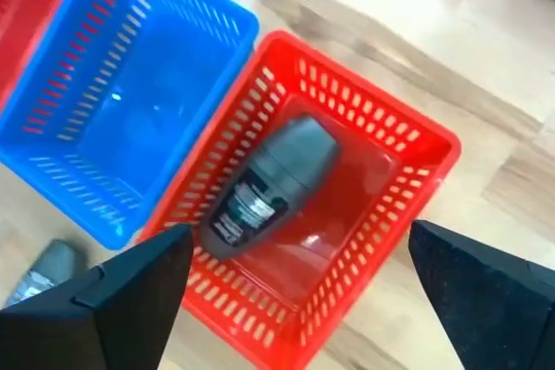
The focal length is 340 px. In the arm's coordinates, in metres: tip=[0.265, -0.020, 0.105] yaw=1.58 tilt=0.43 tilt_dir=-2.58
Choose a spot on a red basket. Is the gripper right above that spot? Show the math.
Red basket: pixel (271, 298)
Where the gripper would land: (335, 212)
Error right in the picture ≈ -0.043 m
Error up in the picture ≈ -0.059 m
Picture right, in the arm's axes = (cos(yaw), sin(yaw)) = (cos(1.58), sin(1.58)) = (-0.009, 1.000)
Picture up, in the arm's axes = (-sin(yaw), cos(yaw)) = (-1.000, -0.009)
Move = error right × picture right + error up × picture up = -0.043 × (-0.009, 1.000) + (-0.059) × (-1.000, -0.009) = (0.059, -0.042) m
Target = tip + move = (0.265, -0.020) + (0.059, -0.042) = (0.324, -0.062) m
Distance to move = √(0.059² + (-0.042)²) = 0.072 m
Lined up (within 0.02 m)? 0.072 ≥ 0.02, so no
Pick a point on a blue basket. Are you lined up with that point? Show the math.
Blue basket: pixel (137, 63)
Where the gripper would land: (335, 212)
Error right in the picture ≈ -0.144 m
Error up in the picture ≈ 0.108 m
Picture right, in the arm's axes = (cos(yaw), sin(yaw)) = (cos(1.58), sin(1.58)) = (-0.009, 1.000)
Picture up, in the arm's axes = (-sin(yaw), cos(yaw)) = (-1.000, -0.009)
Move = error right × picture right + error up × picture up = -0.144 × (-0.009, 1.000) + 0.108 × (-1.000, -0.009) = (-0.107, -0.145) m
Target = tip + move = (0.265, -0.020) + (-0.107, -0.145) = (0.158, -0.165) m
Distance to move = √((-0.107)² + (-0.145)²) = 0.180 m
Lined up (within 0.02 m)? 0.180 ≥ 0.02, so no
